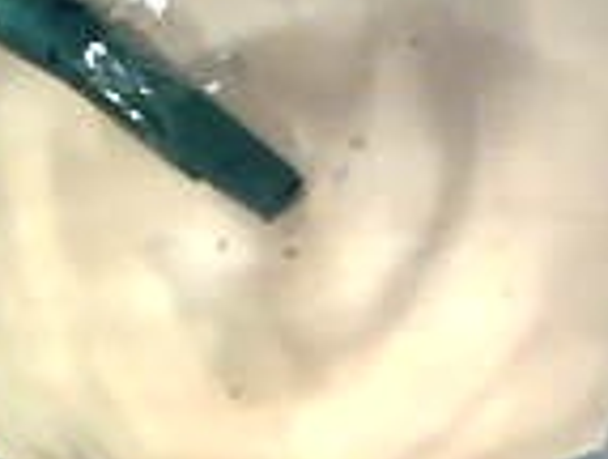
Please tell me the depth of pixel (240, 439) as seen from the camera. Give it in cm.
I'd estimate 21.1 cm.

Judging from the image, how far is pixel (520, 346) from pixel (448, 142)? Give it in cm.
roughly 14.0 cm

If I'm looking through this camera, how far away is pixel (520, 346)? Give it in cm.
About 17.0 cm.

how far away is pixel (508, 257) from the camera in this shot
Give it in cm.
16.0 cm.

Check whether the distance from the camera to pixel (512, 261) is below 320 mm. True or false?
true

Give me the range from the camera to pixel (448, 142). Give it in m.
Somewhere near 0.152 m.

